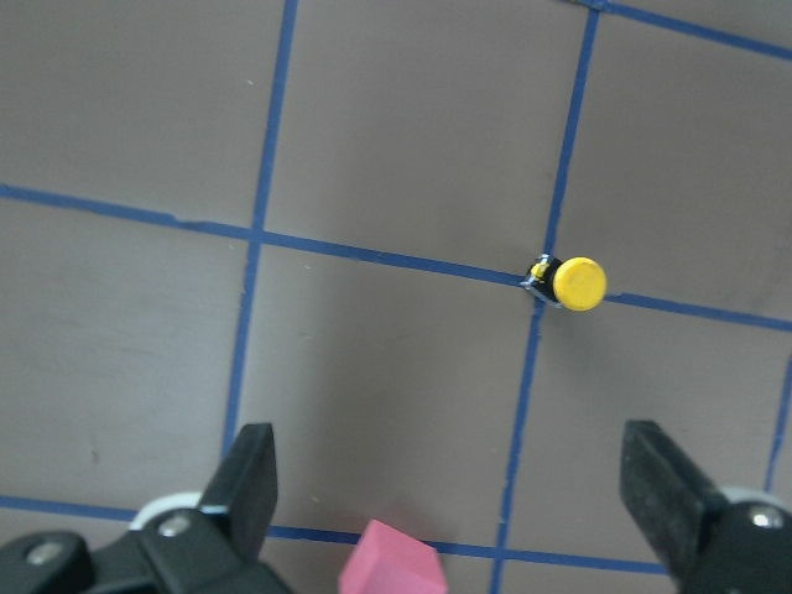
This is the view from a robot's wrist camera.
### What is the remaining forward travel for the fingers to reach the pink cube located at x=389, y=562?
226 mm

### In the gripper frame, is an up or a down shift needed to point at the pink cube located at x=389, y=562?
down

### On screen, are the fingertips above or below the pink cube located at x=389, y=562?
above

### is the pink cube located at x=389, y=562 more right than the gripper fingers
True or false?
false

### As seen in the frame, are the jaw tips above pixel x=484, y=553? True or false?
true

